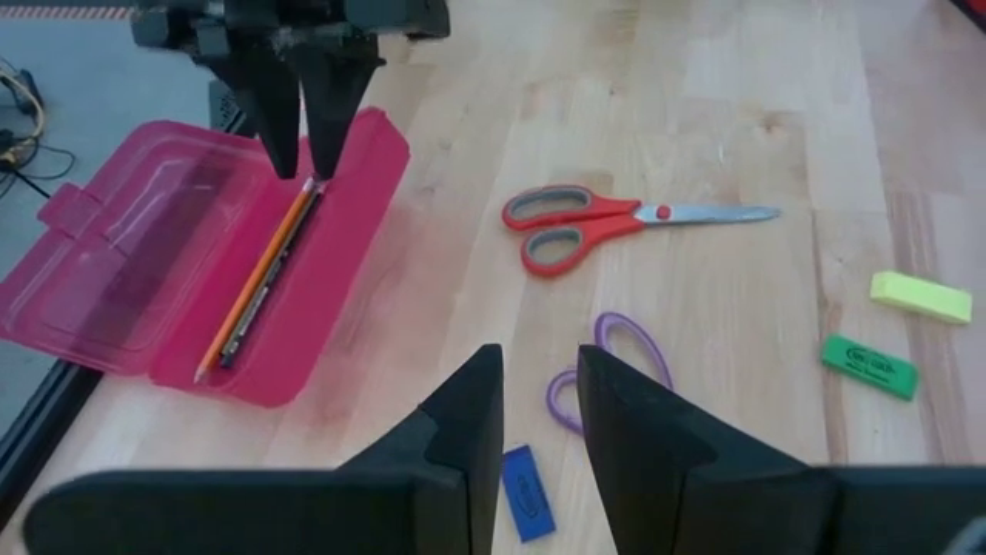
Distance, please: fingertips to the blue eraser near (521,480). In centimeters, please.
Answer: Looks like 19.7 cm.
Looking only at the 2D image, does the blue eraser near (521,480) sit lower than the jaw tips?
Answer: Yes.
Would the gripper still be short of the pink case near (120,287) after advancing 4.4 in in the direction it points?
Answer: Yes.
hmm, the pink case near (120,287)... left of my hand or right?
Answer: The answer is left.
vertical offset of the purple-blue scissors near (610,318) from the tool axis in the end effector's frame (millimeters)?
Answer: The gripper should go 78 mm down.
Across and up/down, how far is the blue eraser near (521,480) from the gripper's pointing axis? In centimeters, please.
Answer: The in-plane displacement from the gripper axis to the blue eraser near (521,480) amounts to 0.3 cm to the right and 14.7 cm down.
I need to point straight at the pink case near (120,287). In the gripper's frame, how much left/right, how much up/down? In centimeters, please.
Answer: The in-plane displacement from the gripper axis to the pink case near (120,287) amounts to 30.8 cm to the left and 8.2 cm down.
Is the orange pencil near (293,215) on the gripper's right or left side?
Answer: Hmm, left.
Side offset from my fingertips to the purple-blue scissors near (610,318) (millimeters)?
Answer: It comes to 63 mm to the right.
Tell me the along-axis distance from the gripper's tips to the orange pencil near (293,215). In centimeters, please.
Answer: Close to 30.2 cm.
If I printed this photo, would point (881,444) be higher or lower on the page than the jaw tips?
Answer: In the photo, point (881,444) appears lower than the jaw tips.
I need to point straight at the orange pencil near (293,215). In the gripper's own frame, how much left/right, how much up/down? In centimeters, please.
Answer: It's 17.7 cm to the left and 3.2 cm down.
